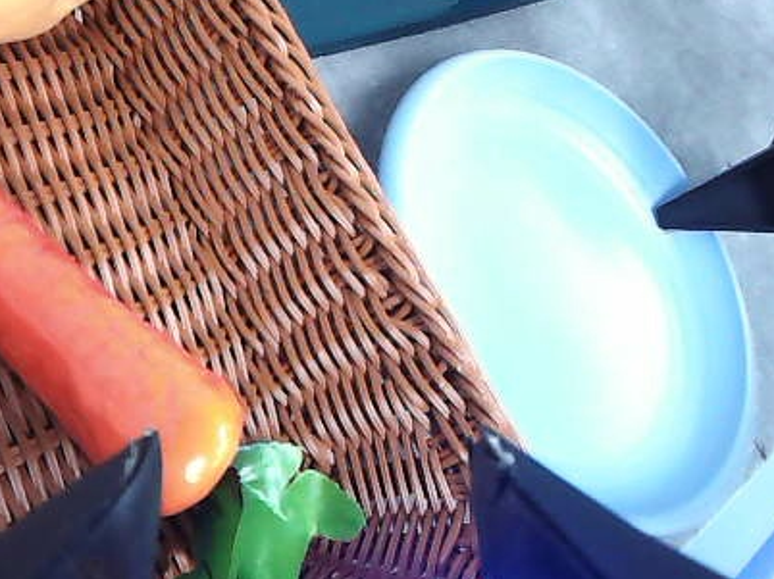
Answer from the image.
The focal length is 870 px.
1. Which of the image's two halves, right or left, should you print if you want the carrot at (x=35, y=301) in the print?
left
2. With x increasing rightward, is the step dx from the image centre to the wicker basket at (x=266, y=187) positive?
no
